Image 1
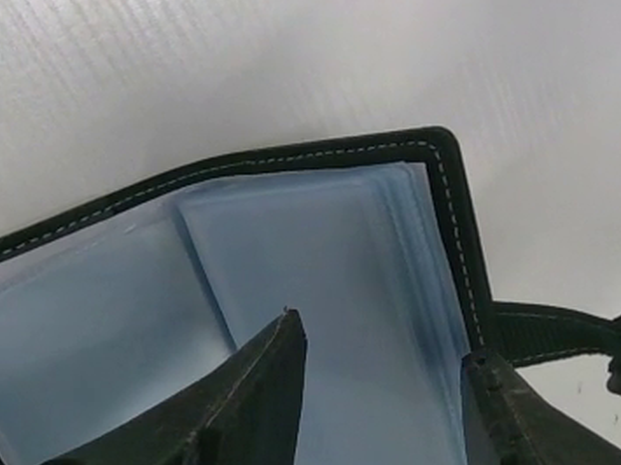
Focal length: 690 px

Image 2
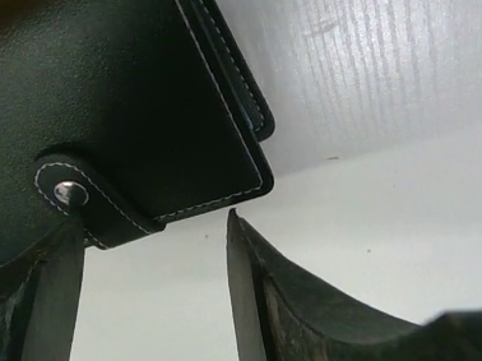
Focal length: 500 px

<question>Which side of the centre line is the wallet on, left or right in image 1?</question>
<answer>Left</answer>
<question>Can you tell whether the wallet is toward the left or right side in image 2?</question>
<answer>Left</answer>
